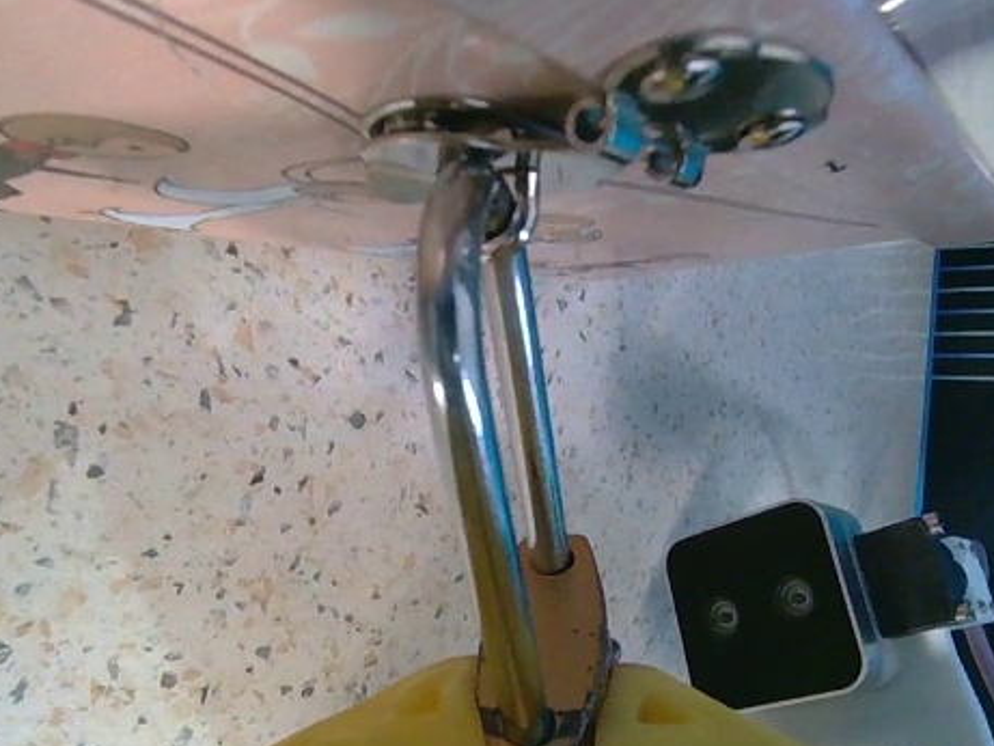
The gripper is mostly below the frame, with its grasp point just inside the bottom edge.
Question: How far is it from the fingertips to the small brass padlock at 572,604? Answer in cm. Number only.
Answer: 1.6

